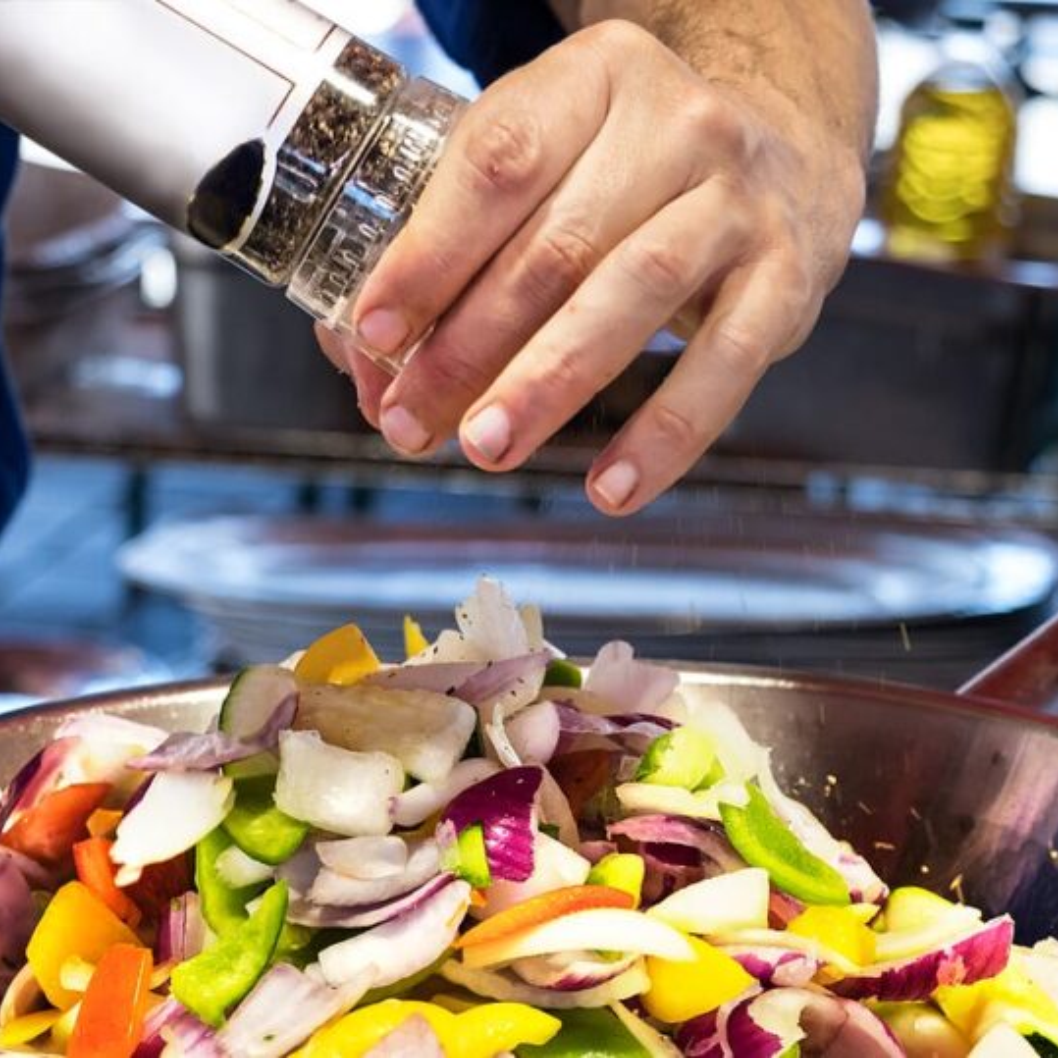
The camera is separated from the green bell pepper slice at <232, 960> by 0.957 meters.
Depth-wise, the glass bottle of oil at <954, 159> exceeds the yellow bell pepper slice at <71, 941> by 1.667 meters.
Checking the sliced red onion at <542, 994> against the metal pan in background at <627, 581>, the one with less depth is the sliced red onion.
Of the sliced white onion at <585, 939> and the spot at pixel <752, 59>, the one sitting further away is the spot at pixel <752, 59>.
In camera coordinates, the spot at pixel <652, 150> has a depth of 0.967 meters.
